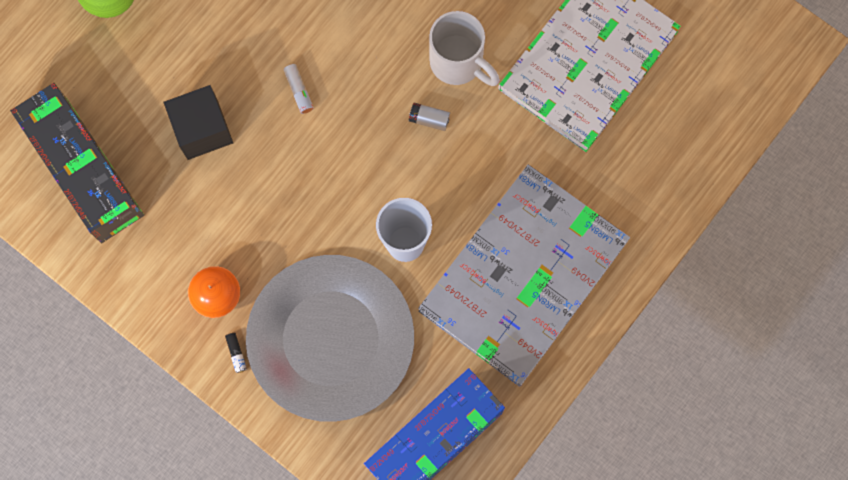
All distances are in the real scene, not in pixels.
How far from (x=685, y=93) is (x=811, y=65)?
0.17 metres

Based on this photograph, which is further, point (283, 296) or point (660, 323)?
point (660, 323)

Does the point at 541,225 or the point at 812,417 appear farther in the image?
the point at 812,417

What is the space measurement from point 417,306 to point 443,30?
0.36m

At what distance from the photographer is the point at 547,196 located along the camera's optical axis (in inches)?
72.13

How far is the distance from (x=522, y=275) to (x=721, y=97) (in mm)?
363

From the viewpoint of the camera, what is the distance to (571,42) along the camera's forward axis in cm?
188.0

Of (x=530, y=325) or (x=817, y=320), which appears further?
(x=817, y=320)

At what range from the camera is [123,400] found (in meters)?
2.59

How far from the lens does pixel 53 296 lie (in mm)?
2628

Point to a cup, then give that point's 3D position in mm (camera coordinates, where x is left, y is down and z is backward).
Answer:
[404, 228], at (25, -15, -1846)

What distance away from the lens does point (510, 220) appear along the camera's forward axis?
182.6cm

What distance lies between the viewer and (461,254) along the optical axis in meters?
1.82

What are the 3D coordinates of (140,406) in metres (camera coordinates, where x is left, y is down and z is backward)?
(0.513, 0.302, -2.583)

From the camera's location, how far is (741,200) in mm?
2657

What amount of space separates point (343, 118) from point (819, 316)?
3.752ft

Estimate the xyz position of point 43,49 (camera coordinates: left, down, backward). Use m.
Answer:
(0.508, -0.254, -1.905)

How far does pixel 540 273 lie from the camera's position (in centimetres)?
181.1
